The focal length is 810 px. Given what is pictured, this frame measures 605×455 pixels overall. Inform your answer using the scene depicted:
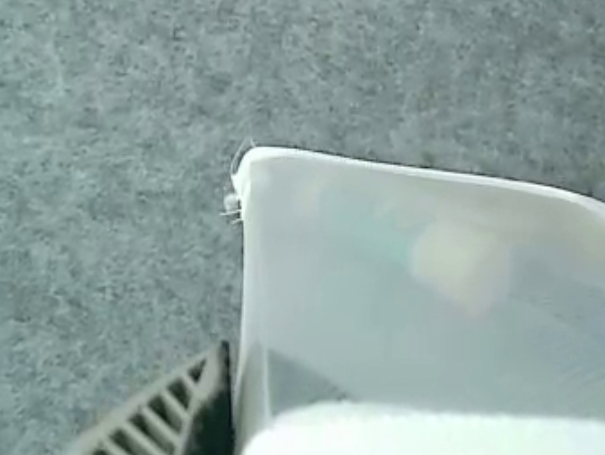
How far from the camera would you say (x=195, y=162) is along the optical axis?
0.276 m

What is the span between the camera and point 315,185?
26.7 cm

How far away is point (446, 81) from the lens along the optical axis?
0.284 m

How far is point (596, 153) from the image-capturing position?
279 mm

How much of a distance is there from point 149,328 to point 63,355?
0.028 m

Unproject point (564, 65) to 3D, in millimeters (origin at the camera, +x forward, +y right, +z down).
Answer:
(287, 92, -57)

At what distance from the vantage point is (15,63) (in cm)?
28.2

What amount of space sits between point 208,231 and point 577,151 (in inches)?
5.09

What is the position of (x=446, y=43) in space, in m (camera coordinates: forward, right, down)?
(0.287, 0.051, -0.064)

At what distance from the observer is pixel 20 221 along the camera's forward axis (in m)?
0.270

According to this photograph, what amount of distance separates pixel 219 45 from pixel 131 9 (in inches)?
1.30

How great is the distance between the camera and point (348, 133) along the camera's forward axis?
10.97 inches

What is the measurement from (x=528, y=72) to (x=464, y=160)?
40 mm

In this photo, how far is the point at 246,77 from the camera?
283 mm

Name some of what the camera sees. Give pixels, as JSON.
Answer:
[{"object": "translucent white pouch", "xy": [502, 332]}]
